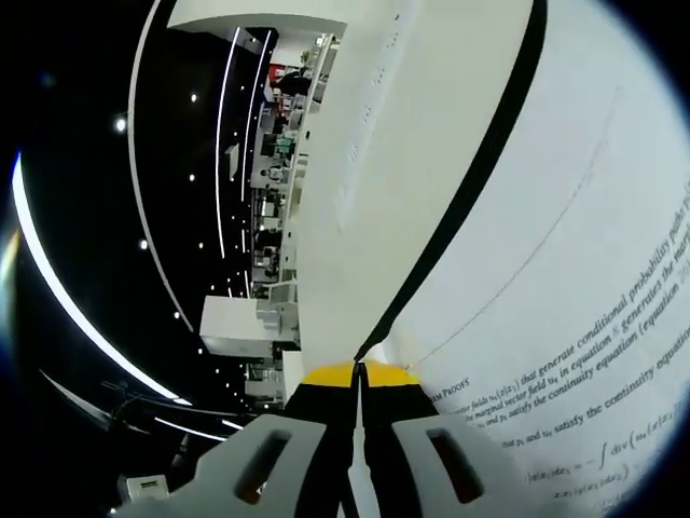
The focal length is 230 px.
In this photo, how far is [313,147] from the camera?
2.020ft

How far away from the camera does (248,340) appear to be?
12.391 feet

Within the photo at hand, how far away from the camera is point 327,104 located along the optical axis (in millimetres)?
464

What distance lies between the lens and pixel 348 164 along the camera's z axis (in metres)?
0.24

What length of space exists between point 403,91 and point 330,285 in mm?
227

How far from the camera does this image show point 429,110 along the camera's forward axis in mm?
97

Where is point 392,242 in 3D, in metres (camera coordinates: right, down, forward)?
(0.023, -0.013, 0.135)

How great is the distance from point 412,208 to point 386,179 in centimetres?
4.3

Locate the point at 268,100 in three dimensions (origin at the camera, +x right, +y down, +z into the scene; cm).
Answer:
(-175.2, -336.0, 357.5)

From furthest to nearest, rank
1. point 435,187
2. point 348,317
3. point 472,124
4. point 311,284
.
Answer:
point 311,284 > point 348,317 > point 435,187 > point 472,124

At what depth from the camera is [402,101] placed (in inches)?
4.87

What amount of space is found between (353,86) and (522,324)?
33.7cm

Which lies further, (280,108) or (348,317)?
(280,108)

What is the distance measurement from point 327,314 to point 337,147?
237 millimetres

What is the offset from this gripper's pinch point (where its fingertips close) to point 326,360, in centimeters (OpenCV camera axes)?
(-4.2, 6.9, 16.1)

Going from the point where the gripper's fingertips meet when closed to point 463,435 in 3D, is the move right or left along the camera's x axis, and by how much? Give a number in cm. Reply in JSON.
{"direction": "right", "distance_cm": 2.9}

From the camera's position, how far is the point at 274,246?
455.3 cm

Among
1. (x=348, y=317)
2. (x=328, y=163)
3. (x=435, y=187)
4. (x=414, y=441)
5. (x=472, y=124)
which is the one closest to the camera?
(x=414, y=441)

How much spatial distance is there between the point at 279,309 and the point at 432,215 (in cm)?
357.4

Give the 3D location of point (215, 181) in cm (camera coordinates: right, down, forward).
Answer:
(-304.6, -180.0, 409.4)

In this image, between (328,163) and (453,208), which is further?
(328,163)

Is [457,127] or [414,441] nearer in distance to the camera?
[414,441]

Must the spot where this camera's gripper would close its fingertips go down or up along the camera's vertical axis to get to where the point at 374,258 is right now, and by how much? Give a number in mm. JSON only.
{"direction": "up", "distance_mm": 66}

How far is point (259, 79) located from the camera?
431.7 centimetres

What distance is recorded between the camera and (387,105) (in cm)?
14.6

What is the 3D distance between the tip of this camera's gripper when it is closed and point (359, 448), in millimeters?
99

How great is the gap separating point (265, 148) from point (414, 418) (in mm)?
5961
